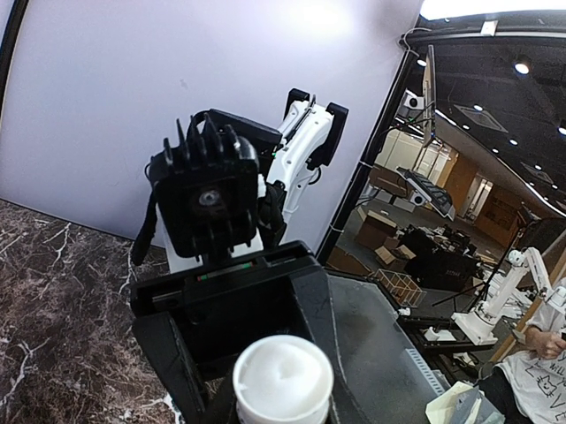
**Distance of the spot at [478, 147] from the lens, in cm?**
About 428.3 centimeters from the camera.

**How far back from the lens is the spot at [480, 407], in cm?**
Somewhere near 48.0 centimeters.

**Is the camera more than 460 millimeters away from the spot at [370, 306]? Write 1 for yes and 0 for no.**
1

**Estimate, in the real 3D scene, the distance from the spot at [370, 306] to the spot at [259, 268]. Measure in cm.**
~77.0 centimeters

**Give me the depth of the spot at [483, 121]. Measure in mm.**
4151 millimeters.

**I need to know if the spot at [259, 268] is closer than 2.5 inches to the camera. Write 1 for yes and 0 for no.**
0

